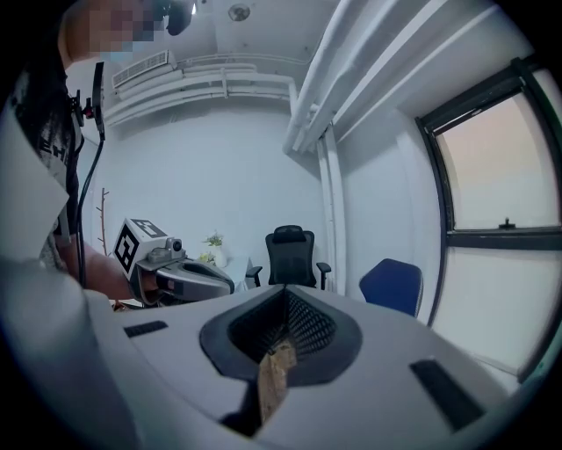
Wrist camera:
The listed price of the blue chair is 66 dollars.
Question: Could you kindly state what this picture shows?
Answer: The picture shows a wide-angle view from a gripper of a white room containing a person, a marker-bearing device, chairs and a window.

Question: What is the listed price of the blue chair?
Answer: The listed price of the blue chair is 66 dollars.

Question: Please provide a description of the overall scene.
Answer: The scene is a white-walled room with exposed pipes along the ceiling, a dark-framed window on the right, and two chairs in the background. A person stands at the left beside a handheld device bearing a black-and-white marker. In the foreground are the pale body of a gripper and a dark, textured part with a thin brownish piece near it.

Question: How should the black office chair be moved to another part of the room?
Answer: Push it gently by its backrest.

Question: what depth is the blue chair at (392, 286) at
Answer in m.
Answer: 0.57 metres

